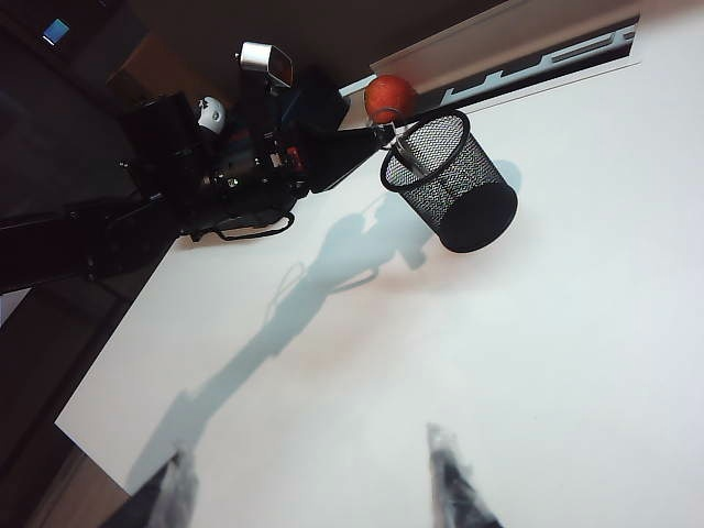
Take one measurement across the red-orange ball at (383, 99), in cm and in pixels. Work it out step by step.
True size ~ 7.2 cm
Edge pixels: (364, 99), (415, 99)
Size in pixels = 415 - 364 = 51 px
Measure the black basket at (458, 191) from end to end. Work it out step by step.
True size ~ 12.9 cm
Edge pixels: (410, 128), (485, 244)
Size in pixels = sqrt((485 - 410)**2 + (244 - 128)**2) = 138 px
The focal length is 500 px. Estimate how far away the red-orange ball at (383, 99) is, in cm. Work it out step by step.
Depth = focal length * true size / size in pixels = 500 * 7.2 / 51 = 70.6 cm
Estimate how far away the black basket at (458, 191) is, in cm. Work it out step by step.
Depth = focal length * true size / size in pixels = 500 * 12.9 / 138 = 46.7 cm
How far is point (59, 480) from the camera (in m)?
2.483
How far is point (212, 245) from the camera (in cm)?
91.8
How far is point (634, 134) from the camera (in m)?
0.421
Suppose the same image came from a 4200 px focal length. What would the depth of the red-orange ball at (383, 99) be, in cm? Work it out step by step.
Depth = focal length * true size / size in pixels = 4200 * 7.2 / 51 = 592.9 cm
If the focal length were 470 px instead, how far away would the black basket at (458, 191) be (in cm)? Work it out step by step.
Depth = focal length * true size / size in pixels = 470 * 12.9 / 138 = 43.9 cm
